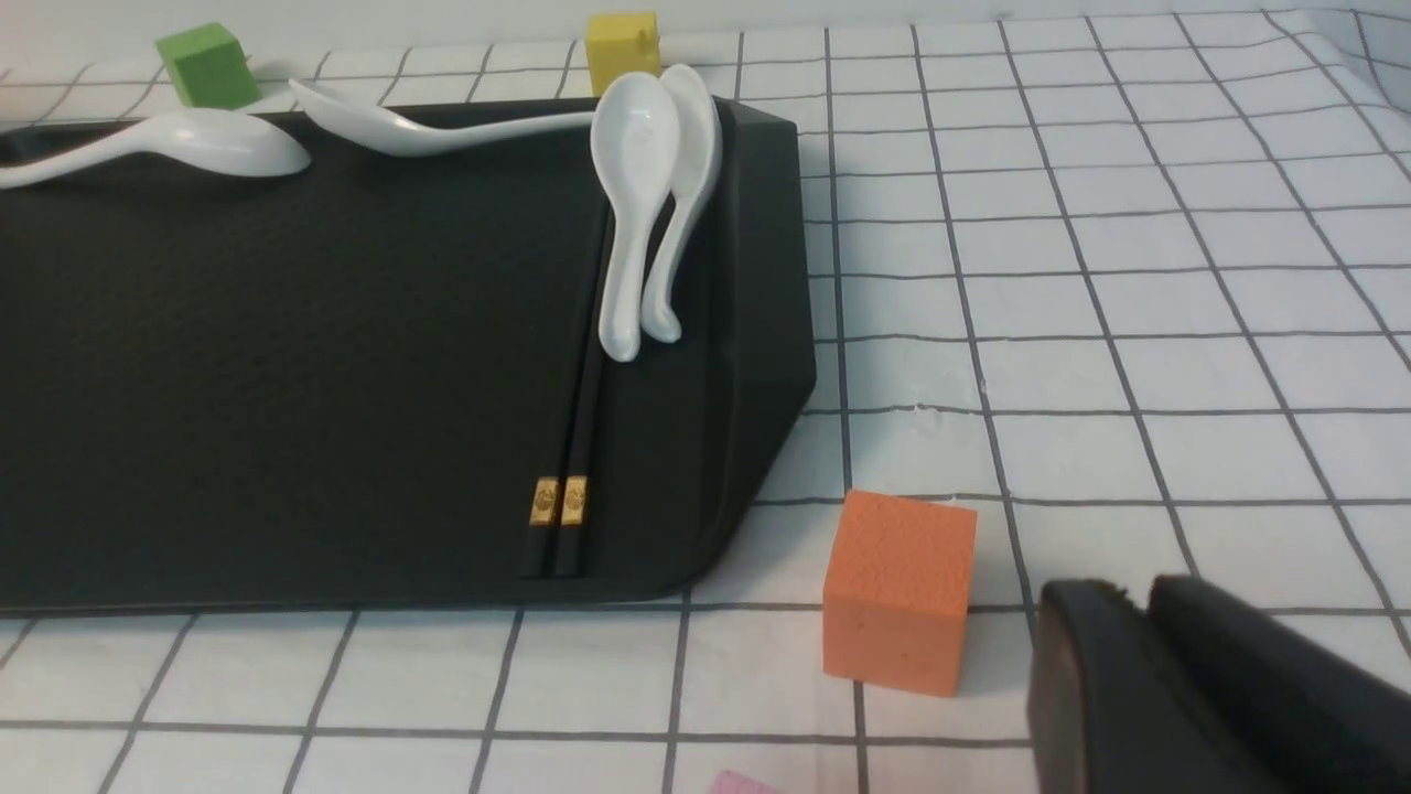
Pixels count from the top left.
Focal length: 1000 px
> How long is the orange cube @ column 898, row 590 please?
A: 0.05 meters B: 0.09 meters
A
> Give me the width of the orange cube @ column 898, row 590, please.
A: 0.07 meters B: 0.03 meters
B
> quick check: the tray @ column 276, row 365 or the orange cube @ column 898, row 590 closer to cam?
A: the orange cube B: the tray
A
